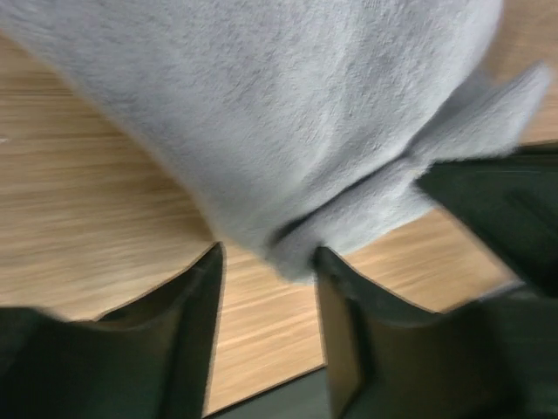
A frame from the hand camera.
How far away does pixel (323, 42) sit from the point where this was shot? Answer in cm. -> 10.9 centimetres
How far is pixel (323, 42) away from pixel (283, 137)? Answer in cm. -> 3.3 centimetres
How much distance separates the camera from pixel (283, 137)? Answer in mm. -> 121 millimetres
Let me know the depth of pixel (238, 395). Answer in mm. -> 233 millimetres
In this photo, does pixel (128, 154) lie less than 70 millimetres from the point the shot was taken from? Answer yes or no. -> No
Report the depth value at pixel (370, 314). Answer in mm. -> 73 millimetres
